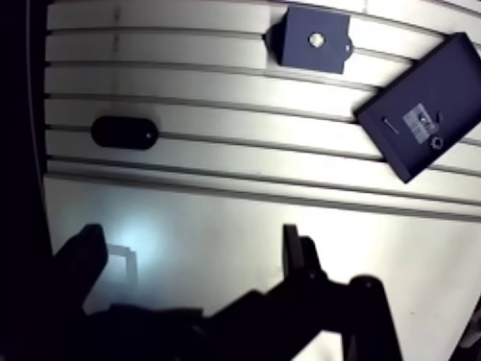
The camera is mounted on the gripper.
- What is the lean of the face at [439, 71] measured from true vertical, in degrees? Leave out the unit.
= 88
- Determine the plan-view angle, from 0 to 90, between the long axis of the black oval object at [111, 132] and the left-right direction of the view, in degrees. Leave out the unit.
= 3
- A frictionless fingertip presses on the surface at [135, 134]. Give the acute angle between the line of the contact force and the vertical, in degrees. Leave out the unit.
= 19
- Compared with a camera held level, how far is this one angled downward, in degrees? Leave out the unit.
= 74
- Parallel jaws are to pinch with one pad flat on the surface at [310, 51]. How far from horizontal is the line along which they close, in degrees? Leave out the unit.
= 88
